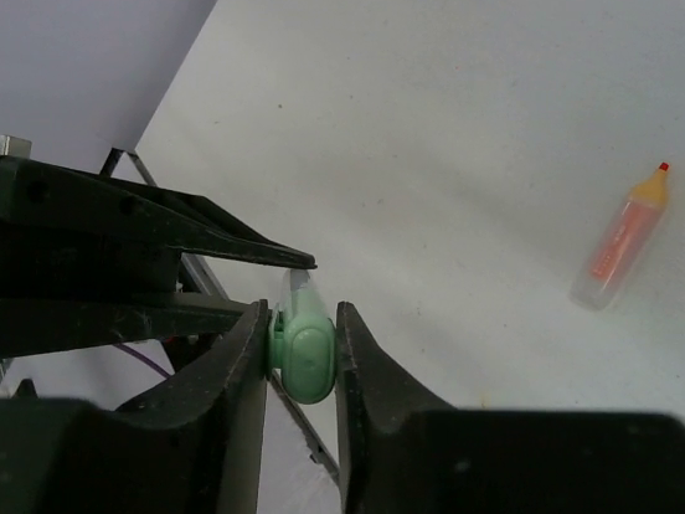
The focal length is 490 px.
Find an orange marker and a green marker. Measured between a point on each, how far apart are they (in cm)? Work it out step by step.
Orange marker: at (613, 258), depth: about 32.1 cm
Green marker: at (300, 327), depth: about 12.3 cm
Difference across the image: about 19.8 cm
Depth difference = 32.1 - 12.3 = 19.8 cm
Straight-line distance = sqrt(difference across the image^2 + depth difference^2) = sqrt(19.8^2 + 19.8^2) = 28.0 cm
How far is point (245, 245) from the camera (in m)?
0.208
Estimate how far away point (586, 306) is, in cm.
33.7
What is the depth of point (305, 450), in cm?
46.2
